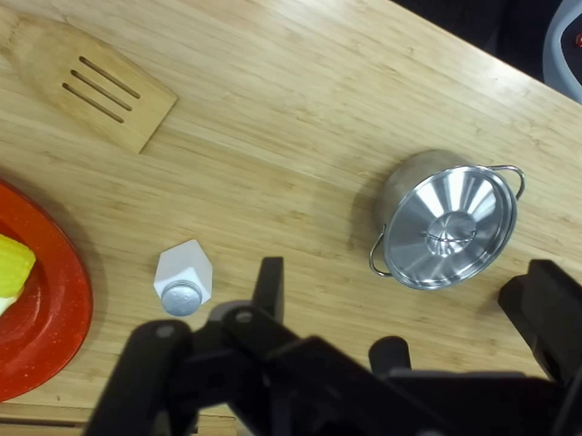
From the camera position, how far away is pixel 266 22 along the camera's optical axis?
33.3 cm

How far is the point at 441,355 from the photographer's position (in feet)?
1.770

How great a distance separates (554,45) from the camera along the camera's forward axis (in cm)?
102.8

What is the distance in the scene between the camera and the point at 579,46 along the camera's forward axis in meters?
0.988

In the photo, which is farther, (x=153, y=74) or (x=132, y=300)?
(x=132, y=300)

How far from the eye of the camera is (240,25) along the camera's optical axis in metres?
0.331

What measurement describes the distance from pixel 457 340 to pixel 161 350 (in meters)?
0.502

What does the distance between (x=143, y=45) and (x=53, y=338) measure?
0.273 meters

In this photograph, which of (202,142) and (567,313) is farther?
(202,142)

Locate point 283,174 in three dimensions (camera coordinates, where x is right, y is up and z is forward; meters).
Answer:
(-0.006, 0.039, 0.392)

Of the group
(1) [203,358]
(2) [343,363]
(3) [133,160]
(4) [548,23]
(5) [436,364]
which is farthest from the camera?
(4) [548,23]

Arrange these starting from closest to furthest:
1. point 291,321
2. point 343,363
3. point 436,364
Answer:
point 343,363
point 291,321
point 436,364

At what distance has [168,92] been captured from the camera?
1.125ft

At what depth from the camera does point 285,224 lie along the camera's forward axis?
417mm

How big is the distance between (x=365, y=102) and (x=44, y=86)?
23.9 centimetres

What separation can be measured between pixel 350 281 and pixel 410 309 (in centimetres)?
8.8

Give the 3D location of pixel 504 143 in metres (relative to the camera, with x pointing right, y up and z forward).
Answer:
(0.203, 0.071, 0.408)

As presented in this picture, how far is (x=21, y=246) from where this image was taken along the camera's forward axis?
371 millimetres

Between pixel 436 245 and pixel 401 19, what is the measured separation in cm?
18.7

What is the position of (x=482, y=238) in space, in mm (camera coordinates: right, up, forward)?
(169, -19, 381)

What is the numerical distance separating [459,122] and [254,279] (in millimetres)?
244

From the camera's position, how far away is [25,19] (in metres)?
0.307

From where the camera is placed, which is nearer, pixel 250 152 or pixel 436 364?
pixel 250 152
